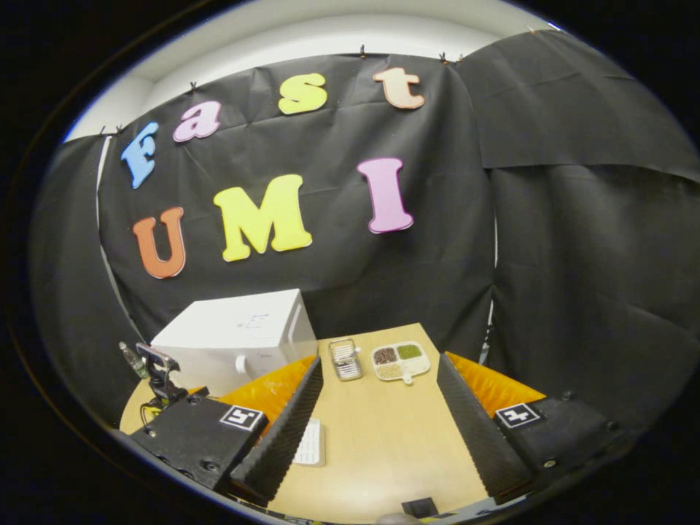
**Question:** What's the distance from my viewpoint to the spot at pixel (569, 240)?
**Answer:** around 45cm

**Question:** Who's closer to the camera, the microwave at (237, 335) or the spot at pixel (391, 360)?
**Answer:** the microwave at (237, 335)

**Question:** Taking 40cm as the threshold, is the metal box at (344, 359) beyond it from the camera? Write 1 for yes and 0 for no.
**Answer:** 1

**Question:** Is the spot at pixel (296, 285) less than 70cm away from where the picture was taken? Write 1 for yes and 0 for no.
**Answer:** 0

